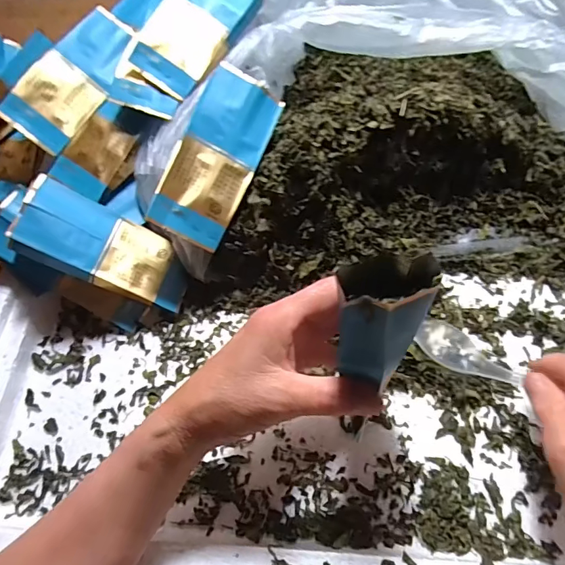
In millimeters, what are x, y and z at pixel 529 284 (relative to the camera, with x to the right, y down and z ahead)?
(210, 2, 358)

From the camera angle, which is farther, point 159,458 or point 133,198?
point 133,198

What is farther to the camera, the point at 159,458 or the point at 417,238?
the point at 417,238

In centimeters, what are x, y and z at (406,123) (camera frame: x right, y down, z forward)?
(9.4, -11.9, 33.4)

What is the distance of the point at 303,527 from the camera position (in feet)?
0.947

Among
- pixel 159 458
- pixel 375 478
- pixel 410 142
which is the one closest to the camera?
pixel 159 458

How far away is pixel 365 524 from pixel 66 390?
252 millimetres

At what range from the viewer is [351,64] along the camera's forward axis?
42.4 cm

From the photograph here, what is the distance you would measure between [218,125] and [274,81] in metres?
0.109

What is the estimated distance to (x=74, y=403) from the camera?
13.67 inches

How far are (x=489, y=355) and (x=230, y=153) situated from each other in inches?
9.98

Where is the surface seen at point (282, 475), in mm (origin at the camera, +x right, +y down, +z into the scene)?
(0, 141, 306)

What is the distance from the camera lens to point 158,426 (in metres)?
0.238

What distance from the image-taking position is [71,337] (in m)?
0.373

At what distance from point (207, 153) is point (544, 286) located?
29.3 cm

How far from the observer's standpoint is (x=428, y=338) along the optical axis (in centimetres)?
34.2

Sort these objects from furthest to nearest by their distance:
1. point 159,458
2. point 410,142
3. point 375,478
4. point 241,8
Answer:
point 241,8 → point 410,142 → point 375,478 → point 159,458

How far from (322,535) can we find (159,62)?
0.381m

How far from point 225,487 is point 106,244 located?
0.204 meters

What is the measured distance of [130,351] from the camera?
364 millimetres

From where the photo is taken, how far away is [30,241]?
32.8cm

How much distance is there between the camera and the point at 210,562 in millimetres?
267

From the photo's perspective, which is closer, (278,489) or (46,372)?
(278,489)
